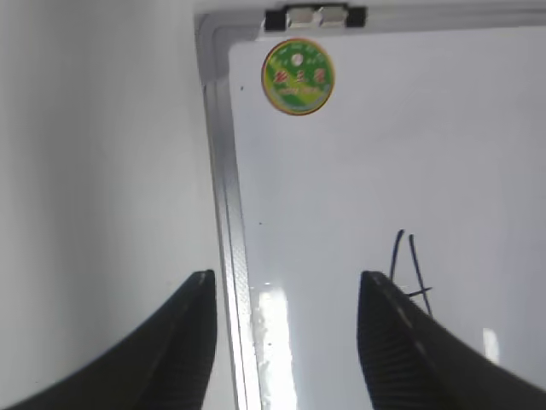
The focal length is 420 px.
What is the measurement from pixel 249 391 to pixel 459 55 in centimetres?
28.0

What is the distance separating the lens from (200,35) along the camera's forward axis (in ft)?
0.890

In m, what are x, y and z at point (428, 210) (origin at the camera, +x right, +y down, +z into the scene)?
(0.114, 0.014, 0.309)

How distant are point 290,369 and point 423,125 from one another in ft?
0.649

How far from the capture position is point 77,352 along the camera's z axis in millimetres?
273

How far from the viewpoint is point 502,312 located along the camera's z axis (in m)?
0.323

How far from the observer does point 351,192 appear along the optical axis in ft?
0.976

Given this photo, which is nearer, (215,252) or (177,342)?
(177,342)

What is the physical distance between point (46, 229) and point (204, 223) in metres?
0.097

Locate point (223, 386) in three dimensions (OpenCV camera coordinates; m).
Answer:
(-0.034, 0.134, 0.290)

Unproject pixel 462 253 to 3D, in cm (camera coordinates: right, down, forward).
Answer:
(14.1, 4.6, 31.5)

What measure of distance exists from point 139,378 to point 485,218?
0.306m

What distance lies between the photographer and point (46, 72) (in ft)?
0.853

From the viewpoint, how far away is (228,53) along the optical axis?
27.6cm

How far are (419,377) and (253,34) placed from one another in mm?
249

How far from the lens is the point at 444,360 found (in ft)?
0.247

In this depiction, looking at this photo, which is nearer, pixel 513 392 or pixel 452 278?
pixel 513 392

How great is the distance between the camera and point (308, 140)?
0.952 feet

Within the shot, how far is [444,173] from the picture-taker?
309mm

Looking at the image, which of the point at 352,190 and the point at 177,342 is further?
the point at 352,190

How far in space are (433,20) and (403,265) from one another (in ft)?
0.578
